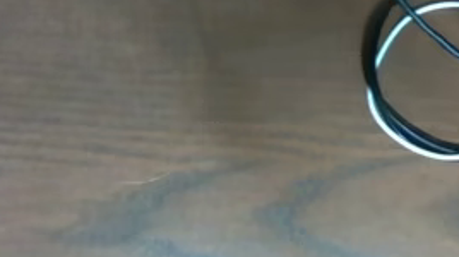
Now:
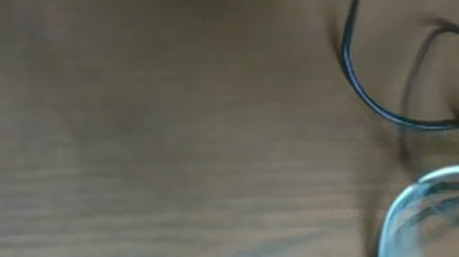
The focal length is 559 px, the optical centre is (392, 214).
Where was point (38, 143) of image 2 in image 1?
[173, 49]
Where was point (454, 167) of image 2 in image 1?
out of view
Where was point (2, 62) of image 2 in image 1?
out of view
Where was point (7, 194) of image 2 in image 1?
[145, 93]
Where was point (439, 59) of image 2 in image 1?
out of view
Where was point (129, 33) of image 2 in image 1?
out of view
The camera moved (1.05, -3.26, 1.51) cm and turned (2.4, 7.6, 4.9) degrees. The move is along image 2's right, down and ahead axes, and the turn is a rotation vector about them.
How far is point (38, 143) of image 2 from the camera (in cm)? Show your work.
Same point in image 1: (173, 49)
Lens distortion: too large to triangulate
Depth by eye ≈ 29.6 cm
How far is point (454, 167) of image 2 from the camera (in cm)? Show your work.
Same point in image 1: out of view, so can't triangulate
Depth by eye ≈ 38.4 cm
